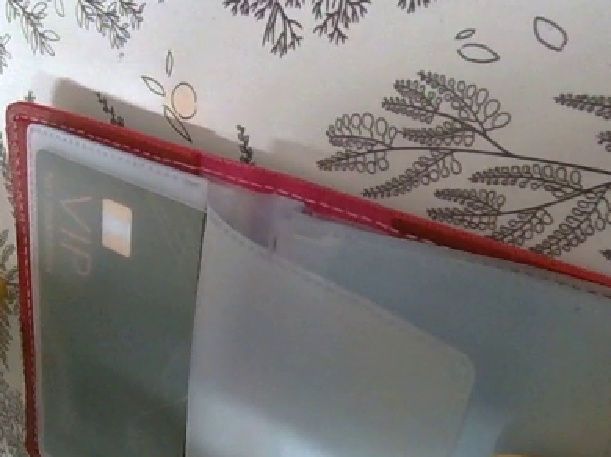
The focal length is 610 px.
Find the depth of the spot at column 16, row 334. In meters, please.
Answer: 0.183m
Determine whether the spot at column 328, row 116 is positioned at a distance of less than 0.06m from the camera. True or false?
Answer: false
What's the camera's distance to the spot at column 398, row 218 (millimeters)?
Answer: 97mm
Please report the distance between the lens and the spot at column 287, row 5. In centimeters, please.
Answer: 10.8cm
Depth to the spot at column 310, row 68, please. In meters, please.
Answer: 0.107m
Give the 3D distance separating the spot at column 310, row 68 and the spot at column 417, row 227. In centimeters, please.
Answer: 3.4cm
